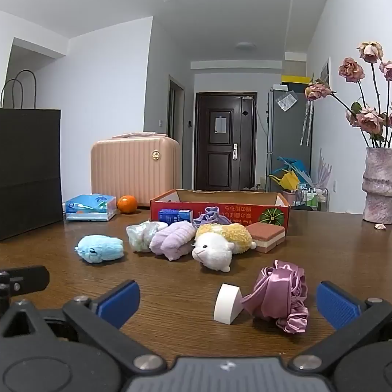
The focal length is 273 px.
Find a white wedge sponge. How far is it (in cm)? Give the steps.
Location: (227, 304)
Edge pixels: (224, 324), (234, 285)
Span in pixels = √((234 - 224)² + (324 - 285)²) = 40 px
Actual span ≈ 4.5 cm
Depth = focal length × actual span / span in pixels = 273 × 4.5 / 40 = 30.7 cm
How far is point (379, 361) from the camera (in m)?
0.05
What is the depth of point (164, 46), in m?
3.11
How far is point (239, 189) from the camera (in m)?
5.24
